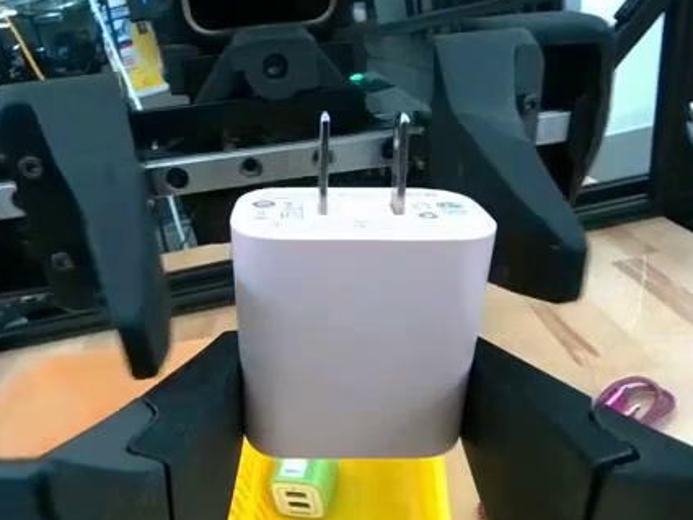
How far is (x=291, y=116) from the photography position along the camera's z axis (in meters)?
0.148

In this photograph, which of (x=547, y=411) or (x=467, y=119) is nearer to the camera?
(x=547, y=411)

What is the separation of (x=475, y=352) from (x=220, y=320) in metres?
0.447

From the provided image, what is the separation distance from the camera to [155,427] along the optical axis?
0.065 metres

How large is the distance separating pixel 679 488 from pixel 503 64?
0.105m

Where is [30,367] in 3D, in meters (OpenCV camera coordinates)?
(-0.241, 0.082, 0.382)

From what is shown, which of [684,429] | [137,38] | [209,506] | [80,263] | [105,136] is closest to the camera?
[209,506]

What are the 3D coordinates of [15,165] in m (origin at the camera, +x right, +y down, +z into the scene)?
(-0.077, -0.022, 0.116)

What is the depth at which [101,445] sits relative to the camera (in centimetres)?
6.0

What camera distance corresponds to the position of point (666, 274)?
464mm

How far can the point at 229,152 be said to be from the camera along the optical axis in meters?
0.145

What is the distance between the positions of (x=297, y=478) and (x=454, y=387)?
0.228 metres

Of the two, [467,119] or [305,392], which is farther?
[467,119]

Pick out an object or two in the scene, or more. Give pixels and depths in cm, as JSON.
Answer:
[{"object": "yellow bin", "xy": [408, 514], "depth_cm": 29.2}, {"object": "white charger block", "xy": [362, 318], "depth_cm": 7.7}]

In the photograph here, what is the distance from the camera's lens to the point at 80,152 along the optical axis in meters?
0.103

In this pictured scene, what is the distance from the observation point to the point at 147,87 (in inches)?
41.92

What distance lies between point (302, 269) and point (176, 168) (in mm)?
82

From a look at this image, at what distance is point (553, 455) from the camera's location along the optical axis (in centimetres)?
6.9
